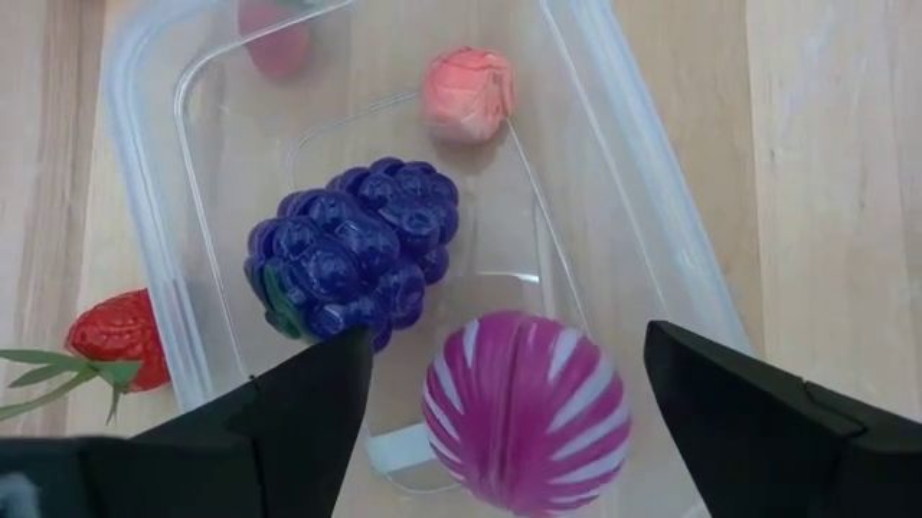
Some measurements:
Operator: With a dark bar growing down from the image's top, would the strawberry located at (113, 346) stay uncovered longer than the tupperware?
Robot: yes
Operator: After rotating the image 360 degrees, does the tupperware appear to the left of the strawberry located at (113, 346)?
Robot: no
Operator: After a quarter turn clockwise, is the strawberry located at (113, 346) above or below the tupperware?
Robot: above
